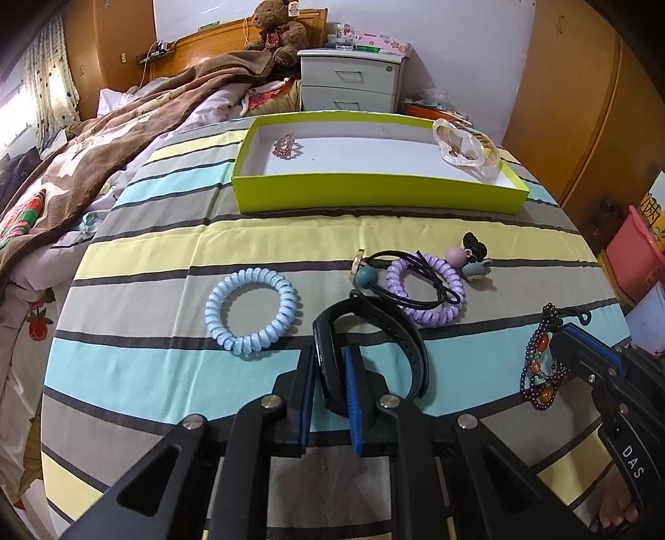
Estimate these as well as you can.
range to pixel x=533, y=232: 20 centimetres
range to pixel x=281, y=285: 15 centimetres
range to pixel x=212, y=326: 13 centimetres
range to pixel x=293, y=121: 25 centimetres
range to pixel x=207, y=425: 7 centimetres
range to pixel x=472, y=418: 6 centimetres
